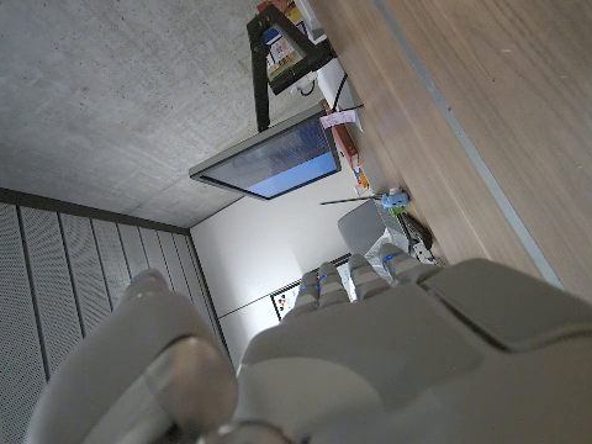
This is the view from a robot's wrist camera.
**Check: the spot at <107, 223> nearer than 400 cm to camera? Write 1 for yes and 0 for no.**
1

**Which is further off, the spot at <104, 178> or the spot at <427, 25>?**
spot at <104, 178>

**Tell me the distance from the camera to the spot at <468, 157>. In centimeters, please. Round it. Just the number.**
30

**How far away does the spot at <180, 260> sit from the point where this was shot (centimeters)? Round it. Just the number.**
236

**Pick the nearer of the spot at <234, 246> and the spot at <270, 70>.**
spot at <270, 70>

